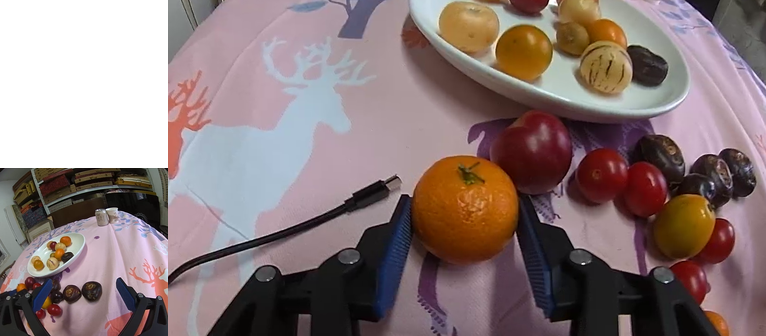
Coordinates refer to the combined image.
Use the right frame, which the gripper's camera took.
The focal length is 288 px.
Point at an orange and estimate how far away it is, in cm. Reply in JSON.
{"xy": [466, 210], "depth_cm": 9.9}
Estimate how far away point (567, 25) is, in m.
0.214
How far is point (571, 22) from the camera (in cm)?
21.7
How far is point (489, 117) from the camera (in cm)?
18.1
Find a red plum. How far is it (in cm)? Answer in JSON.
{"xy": [533, 152], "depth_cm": 12.3}
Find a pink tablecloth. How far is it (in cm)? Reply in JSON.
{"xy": [291, 58], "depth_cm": 19.4}
